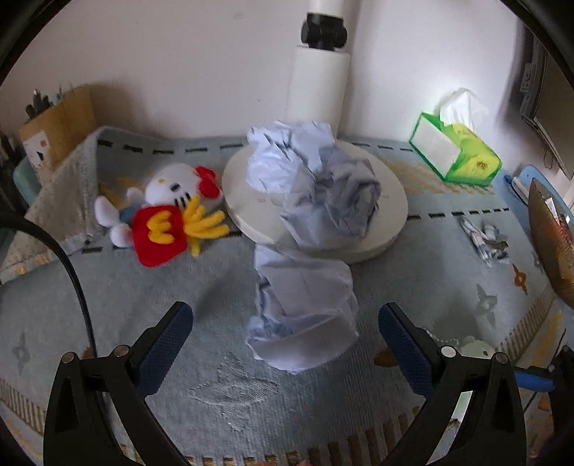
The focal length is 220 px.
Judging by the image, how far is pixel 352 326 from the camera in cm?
8.1

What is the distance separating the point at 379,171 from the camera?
0.623 ft

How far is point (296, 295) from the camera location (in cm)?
8.6

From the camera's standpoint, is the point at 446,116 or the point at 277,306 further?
the point at 446,116

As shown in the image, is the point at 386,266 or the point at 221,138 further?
the point at 221,138

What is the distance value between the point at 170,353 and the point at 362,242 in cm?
12.4

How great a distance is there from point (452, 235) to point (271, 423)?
8.23 inches

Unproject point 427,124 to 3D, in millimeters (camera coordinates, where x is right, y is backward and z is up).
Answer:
(191, -233, 150)

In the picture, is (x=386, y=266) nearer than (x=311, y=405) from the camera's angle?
No

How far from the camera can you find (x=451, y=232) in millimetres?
173

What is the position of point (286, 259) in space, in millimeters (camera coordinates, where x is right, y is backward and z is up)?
(0, -100, -12)

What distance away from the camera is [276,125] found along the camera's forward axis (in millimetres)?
136

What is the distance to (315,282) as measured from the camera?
90mm

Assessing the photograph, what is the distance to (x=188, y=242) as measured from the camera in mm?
124

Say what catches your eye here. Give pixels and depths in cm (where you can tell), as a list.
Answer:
- green tissue box [457,154]: 19.7 cm
- Hello Kitty plush [170,208]: 12.0 cm
- rug [141,306]: 10.9 cm
- small crumpled wrapper [484,240]
- wicker basket [551,248]
- cardboard box [58,125]

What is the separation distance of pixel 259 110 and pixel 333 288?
21.1 centimetres

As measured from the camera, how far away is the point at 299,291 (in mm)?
88

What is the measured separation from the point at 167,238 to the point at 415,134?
0.329 metres
